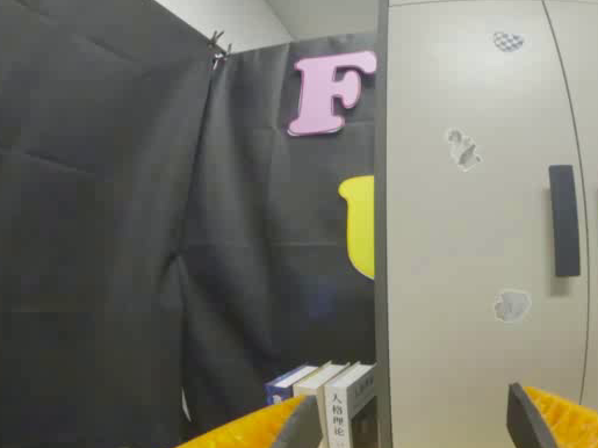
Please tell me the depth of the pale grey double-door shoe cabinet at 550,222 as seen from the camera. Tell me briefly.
Roughly 361 millimeters.
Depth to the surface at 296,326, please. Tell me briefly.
Roughly 1035 millimeters from the viewpoint.
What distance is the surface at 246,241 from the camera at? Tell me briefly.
Estimated at 1107 millimeters.
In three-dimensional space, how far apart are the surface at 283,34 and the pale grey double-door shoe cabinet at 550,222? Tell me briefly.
Straight line: 2778 millimeters.
